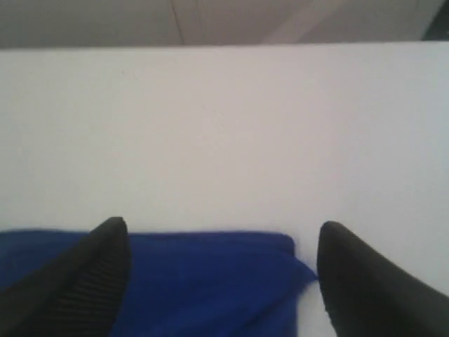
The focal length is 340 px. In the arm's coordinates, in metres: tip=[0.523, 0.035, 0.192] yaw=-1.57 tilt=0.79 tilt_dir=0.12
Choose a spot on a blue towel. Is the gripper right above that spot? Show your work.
Blue towel: pixel (197, 281)
Spot straight below the gripper: (244, 284)
Offset right in the image: about -0.039 m
Offset up in the image: about 0.002 m
Image right, in the arm's axes = (cos(yaw), sin(yaw)) = (cos(-1.57), sin(-1.57)) = (0.001, -1.000)
Image up, in the arm's axes = (-sin(yaw), cos(yaw)) = (1.000, 0.001)
Move = offset right * image right + offset up * image up = -0.039 * (0.001, -1.000) + 0.002 * (1.000, 0.001) = (0.002, 0.039) m
Target = tip + move = (0.523, 0.035) + (0.002, 0.039) = (0.525, 0.074) m
Length of the move = sqrt(0.002^2 + 0.039^2) = 0.039 m
Lined up (within 0.02 m)? 0.039 >= 0.02, so no
